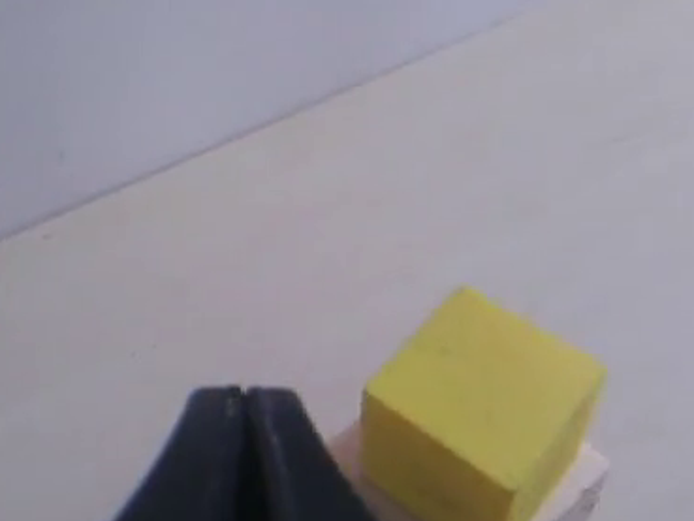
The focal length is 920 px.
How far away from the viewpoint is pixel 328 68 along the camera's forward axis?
2.048 feet

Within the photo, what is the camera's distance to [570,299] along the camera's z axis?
1.737 ft

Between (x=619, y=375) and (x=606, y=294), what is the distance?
0.171 feet

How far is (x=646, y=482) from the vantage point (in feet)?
1.510

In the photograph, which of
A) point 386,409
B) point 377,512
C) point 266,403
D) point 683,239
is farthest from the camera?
point 683,239

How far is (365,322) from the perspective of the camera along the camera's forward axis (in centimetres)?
51.5

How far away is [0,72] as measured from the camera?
0.478m

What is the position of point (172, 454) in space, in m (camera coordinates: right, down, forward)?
(-0.018, 0.020, 0.096)

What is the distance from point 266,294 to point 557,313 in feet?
0.523

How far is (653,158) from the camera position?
1.981ft

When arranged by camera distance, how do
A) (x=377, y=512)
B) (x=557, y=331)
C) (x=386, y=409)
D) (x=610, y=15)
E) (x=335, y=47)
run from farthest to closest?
(x=610, y=15) > (x=335, y=47) > (x=557, y=331) > (x=377, y=512) > (x=386, y=409)

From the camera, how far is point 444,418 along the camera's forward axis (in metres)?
0.311

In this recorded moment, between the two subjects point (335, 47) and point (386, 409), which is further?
point (335, 47)

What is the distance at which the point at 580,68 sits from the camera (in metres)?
0.663

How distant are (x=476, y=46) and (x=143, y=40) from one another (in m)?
0.265

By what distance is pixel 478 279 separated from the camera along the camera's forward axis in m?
0.537

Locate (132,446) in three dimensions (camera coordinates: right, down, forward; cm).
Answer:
(-10.7, 9.3, 46.0)

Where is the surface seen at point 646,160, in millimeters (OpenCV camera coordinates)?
(185, -63, 604)

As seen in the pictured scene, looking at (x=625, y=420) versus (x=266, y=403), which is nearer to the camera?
(x=266, y=403)

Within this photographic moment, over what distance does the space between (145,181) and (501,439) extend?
13.58 inches

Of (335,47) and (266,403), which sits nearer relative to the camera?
(266,403)

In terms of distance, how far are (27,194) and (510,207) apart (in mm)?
292

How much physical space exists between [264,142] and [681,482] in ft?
1.027
